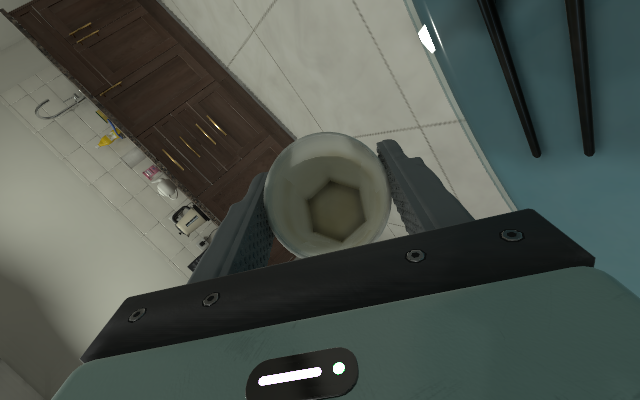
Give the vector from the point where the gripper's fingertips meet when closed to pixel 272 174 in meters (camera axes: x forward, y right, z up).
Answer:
(-0.029, -0.029, -0.003)

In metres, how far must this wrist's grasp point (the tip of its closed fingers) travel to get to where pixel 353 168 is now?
0.017

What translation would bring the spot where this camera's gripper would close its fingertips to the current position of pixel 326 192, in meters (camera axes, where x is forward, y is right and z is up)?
(0.034, 0.000, -0.010)

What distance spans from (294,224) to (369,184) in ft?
0.171

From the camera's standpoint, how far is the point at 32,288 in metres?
2.259

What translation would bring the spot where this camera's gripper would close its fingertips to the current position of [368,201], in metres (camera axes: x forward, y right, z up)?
(0.009, 0.027, -0.017)

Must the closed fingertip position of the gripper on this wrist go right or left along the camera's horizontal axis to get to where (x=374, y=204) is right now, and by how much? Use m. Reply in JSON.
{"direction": "right", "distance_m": 0.029}

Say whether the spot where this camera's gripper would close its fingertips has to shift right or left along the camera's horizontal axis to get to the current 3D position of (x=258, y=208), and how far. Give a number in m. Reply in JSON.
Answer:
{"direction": "left", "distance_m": 0.034}

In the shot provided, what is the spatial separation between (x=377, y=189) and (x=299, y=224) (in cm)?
5.6

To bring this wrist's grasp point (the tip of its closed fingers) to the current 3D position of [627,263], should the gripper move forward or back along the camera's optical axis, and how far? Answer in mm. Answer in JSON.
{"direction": "forward", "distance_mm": 19}

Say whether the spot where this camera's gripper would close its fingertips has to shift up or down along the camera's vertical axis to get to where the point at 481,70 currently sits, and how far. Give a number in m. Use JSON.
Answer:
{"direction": "up", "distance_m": 0.062}

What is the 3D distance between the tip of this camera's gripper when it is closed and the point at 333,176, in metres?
0.025

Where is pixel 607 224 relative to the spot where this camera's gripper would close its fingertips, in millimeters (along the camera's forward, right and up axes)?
(9, 183, -32)

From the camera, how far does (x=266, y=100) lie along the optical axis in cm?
229.3

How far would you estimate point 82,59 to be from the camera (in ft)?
6.890

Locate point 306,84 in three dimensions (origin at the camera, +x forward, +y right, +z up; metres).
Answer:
(1.750, -0.079, 0.678)

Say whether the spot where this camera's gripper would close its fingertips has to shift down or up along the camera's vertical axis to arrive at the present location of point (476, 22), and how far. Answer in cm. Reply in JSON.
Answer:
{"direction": "up", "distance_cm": 8.2}

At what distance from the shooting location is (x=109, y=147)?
2565mm

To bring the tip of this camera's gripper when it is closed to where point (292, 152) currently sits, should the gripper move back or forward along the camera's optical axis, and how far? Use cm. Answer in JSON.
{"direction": "back", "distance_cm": 2.5}

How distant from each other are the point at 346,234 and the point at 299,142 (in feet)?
0.278
